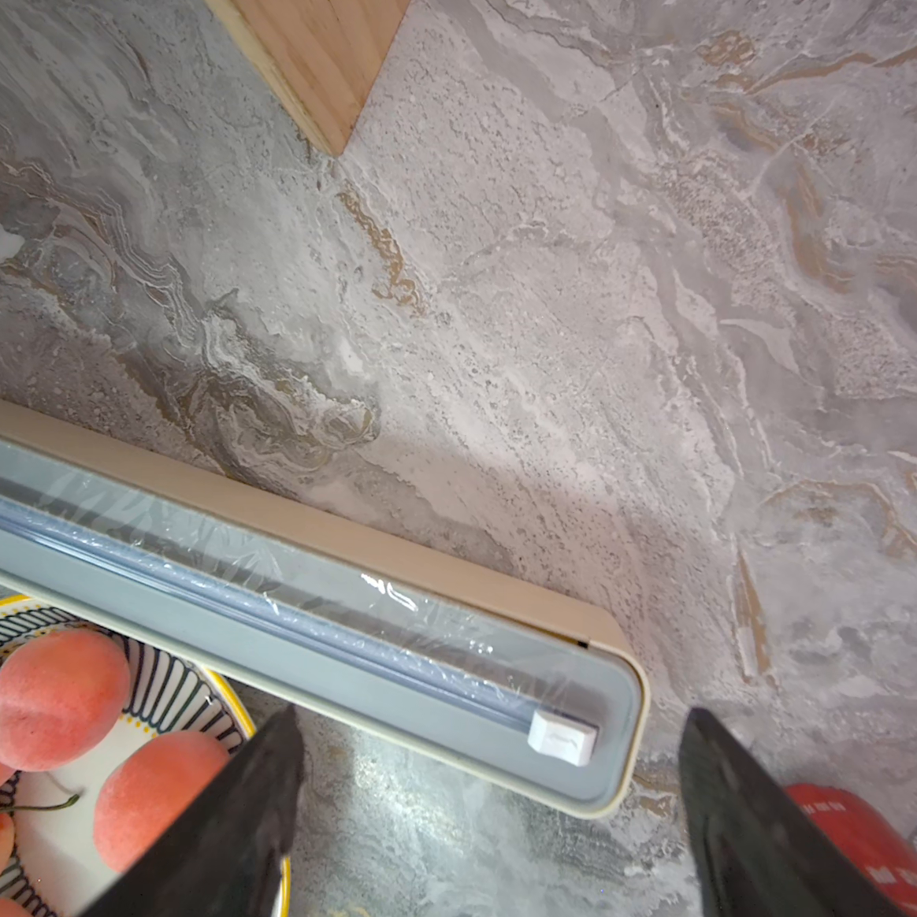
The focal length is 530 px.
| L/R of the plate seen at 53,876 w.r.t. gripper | left |
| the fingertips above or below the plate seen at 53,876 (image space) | above |
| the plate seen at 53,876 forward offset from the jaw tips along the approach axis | 7.4 centimeters |
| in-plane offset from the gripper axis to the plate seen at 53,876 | left: 20.5 centimeters; down: 19.7 centimeters |
